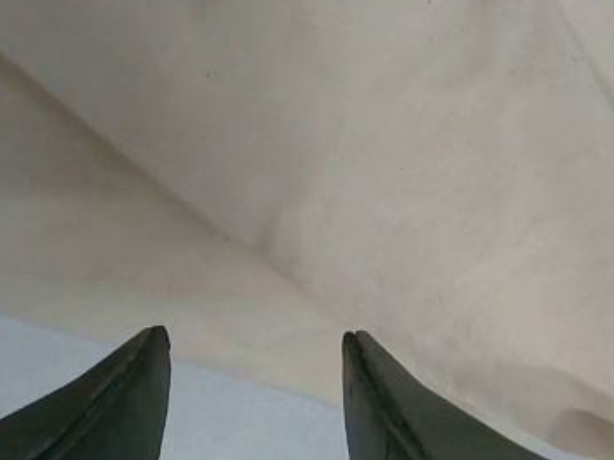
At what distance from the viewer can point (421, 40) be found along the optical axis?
0.630 ft

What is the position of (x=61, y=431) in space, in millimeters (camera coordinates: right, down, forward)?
(-32, 26, 85)

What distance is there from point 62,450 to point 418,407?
49 mm

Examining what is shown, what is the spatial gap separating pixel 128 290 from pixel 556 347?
156 mm

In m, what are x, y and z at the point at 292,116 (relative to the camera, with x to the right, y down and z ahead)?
(-0.004, -0.031, 0.189)

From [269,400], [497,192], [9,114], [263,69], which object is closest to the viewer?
[9,114]

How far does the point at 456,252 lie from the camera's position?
0.24 metres

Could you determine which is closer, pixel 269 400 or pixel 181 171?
pixel 181 171

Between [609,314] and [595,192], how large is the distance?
0.05m

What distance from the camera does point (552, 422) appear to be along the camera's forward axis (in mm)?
267

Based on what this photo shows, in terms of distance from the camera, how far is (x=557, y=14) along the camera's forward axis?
0.21m

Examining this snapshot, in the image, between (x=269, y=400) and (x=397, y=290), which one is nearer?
(x=397, y=290)

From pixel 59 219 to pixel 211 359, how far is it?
9.1 cm

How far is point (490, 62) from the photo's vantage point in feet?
0.69

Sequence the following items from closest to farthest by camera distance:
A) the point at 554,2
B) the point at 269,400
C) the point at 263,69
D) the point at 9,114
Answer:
the point at 9,114
the point at 263,69
the point at 554,2
the point at 269,400

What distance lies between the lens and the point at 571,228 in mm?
234

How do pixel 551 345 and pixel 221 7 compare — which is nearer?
pixel 221 7

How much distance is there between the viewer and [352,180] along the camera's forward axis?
21.2cm

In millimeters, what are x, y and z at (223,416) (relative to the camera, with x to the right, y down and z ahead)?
(-35, 77, 275)

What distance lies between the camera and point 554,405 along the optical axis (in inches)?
10.38

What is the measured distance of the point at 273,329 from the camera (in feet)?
0.82

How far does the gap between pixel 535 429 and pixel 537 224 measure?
89 millimetres

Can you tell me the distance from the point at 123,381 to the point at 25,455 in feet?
0.10
